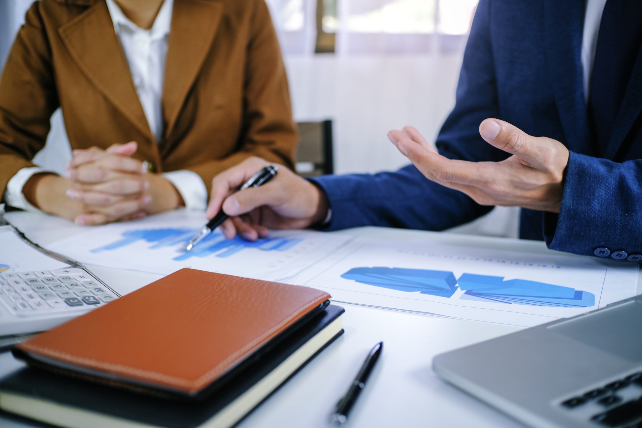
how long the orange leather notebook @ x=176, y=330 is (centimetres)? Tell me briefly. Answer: The overall length of the orange leather notebook @ x=176, y=330 works out to 20.0 centimetres.
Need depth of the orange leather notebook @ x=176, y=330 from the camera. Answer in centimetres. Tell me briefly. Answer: In this image, the depth of the orange leather notebook @ x=176, y=330 is roughly 40.6 centimetres.
